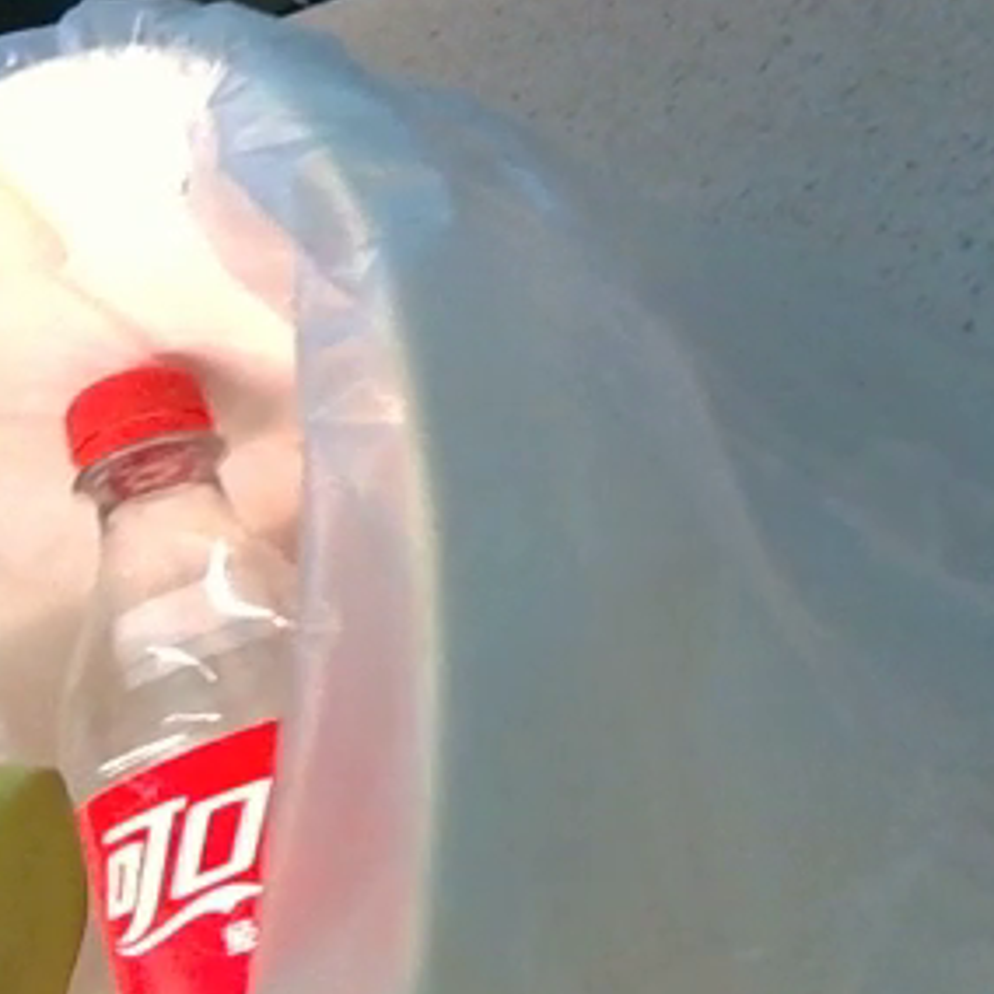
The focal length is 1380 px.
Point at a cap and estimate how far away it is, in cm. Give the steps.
Location: (152, 400)
Opposite edges: (67, 431), (201, 390)
Span in the image = √((201 − 67)² + (431 − 390)²) = 140 px
True span ≈ 3.0 cm
Depth = focal length × true span / span in the image = 1380 × 3.0 / 140 = 29.6 cm
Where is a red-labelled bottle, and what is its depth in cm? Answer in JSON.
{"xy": [176, 705], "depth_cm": 25.8}
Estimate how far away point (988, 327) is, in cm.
44.0
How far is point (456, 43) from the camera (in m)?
0.680
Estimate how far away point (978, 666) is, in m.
0.388
